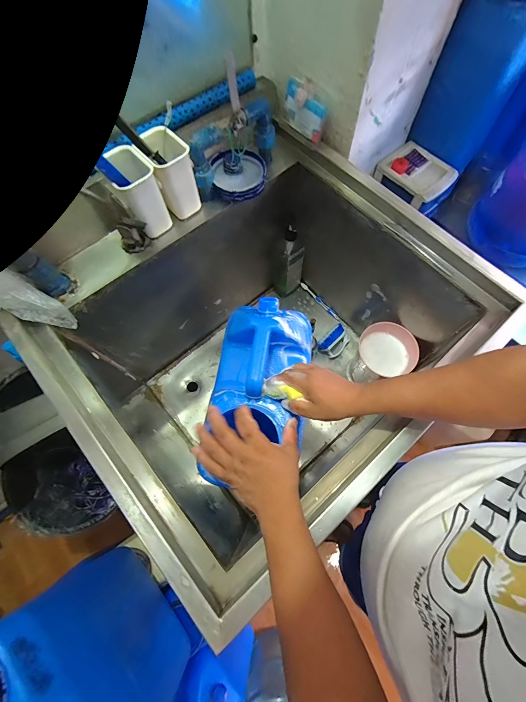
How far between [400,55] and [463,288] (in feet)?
1.41

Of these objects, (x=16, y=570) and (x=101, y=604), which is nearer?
(x=101, y=604)

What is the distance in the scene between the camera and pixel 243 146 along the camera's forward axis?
61.9 centimetres

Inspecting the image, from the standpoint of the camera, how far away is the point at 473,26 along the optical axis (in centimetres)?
55.6

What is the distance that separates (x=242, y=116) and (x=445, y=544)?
0.69 m

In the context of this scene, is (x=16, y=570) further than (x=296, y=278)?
Yes

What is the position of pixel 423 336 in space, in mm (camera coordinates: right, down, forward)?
(395, -29, 656)

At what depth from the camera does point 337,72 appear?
546 mm

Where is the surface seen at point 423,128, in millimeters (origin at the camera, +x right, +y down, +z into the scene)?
(418, -561, 747)

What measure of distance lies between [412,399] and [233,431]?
9.10 inches

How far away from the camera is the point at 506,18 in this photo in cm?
52.6

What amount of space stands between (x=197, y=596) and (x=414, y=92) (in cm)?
99.5

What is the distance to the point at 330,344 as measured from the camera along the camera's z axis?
32.80 inches

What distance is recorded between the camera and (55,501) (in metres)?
0.76

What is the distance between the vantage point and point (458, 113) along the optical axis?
701mm

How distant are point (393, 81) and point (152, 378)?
2.916 feet

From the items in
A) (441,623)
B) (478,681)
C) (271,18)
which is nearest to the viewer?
(478,681)

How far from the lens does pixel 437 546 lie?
22.1 cm

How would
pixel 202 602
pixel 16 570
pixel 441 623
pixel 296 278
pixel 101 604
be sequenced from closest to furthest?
pixel 441 623 < pixel 202 602 < pixel 101 604 < pixel 296 278 < pixel 16 570

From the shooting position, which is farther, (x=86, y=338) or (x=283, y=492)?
(x=86, y=338)

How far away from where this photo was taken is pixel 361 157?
2.129 ft

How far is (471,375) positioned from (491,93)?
74.6cm

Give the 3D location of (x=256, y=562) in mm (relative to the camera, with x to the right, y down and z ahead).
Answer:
(-7, 297, 359)
